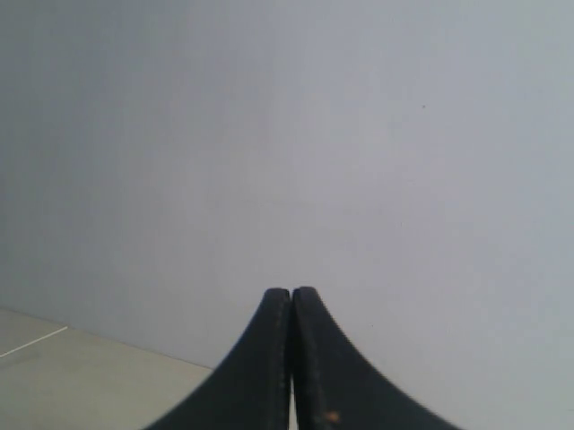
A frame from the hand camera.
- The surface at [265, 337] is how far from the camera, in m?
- Close to 0.090 metres.
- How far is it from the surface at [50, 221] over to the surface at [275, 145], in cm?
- Looks like 62.4 centimetres.
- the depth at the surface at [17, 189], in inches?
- I'd say 42.7 inches.
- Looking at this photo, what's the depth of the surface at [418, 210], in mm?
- Around 693 millimetres.
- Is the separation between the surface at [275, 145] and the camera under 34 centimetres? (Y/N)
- N
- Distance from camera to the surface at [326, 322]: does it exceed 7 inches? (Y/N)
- N
